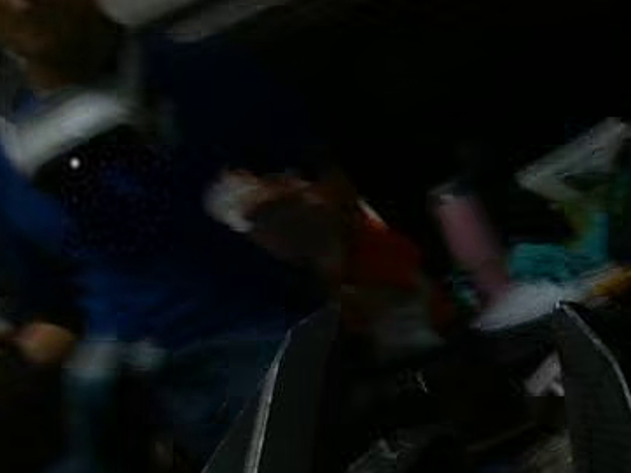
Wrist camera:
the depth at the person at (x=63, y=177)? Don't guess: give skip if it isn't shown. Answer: 906 mm
